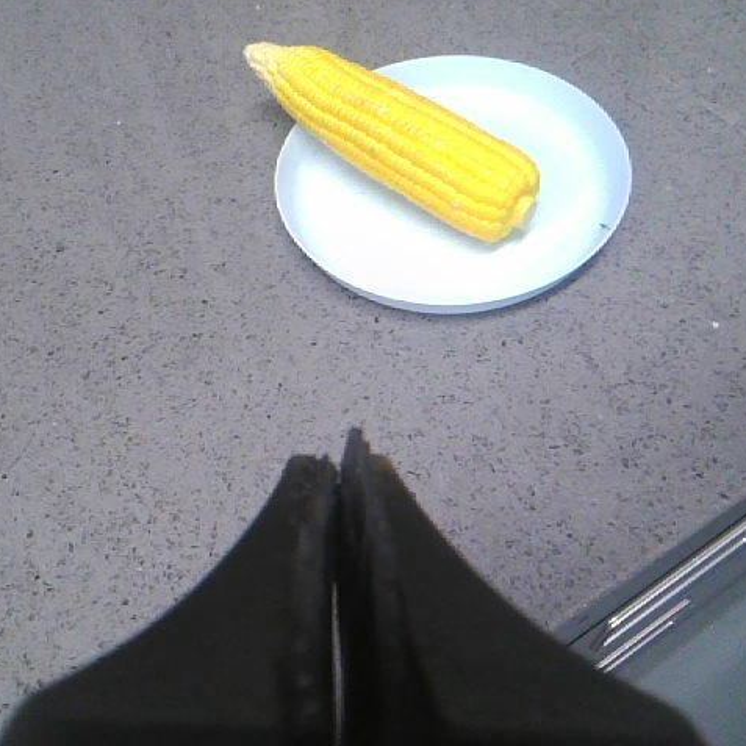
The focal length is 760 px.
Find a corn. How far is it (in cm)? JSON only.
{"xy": [457, 171], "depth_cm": 36.3}
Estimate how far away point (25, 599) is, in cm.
31.1
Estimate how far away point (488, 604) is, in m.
0.08
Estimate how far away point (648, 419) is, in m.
0.33
